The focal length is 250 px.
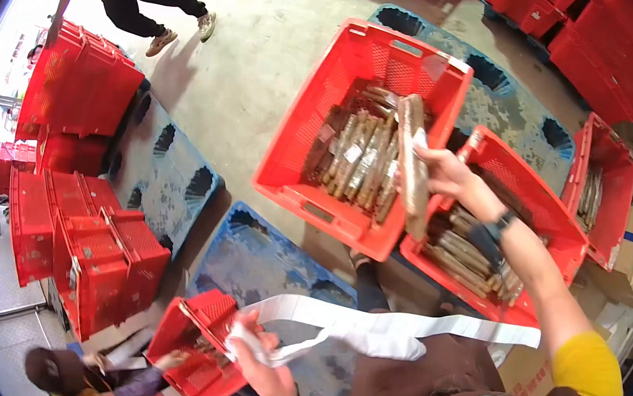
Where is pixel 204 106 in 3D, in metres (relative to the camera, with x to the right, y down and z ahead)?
(-0.675, -0.550, 1.293)

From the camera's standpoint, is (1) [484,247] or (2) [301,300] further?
(2) [301,300]

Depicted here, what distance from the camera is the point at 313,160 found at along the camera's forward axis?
877mm

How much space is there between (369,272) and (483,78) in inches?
38.55

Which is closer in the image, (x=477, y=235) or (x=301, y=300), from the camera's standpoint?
(x=477, y=235)

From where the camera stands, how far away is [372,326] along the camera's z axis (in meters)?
0.450

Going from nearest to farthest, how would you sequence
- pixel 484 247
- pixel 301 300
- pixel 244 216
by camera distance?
pixel 484 247 < pixel 301 300 < pixel 244 216

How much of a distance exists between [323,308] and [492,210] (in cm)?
35.2

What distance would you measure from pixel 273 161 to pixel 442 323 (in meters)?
0.641

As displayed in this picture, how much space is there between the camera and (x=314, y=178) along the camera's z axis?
3.148 ft

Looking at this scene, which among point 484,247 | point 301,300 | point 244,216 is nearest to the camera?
point 484,247

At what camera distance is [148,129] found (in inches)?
47.78

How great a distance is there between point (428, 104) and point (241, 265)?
1.044 meters

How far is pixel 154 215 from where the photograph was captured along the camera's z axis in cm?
120.9

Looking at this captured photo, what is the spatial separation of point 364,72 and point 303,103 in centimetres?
36.9

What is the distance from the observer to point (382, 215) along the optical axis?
879 mm

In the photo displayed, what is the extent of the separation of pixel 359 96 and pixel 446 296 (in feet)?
3.073

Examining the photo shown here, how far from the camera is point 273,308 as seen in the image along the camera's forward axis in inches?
15.96

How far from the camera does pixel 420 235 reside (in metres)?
0.394

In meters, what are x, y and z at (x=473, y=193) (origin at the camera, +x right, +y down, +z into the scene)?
(0.262, -0.009, 0.351)

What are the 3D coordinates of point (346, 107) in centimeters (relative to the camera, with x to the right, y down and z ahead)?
(11.1, -34.7, 88.8)

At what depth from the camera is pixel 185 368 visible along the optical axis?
3.332 ft
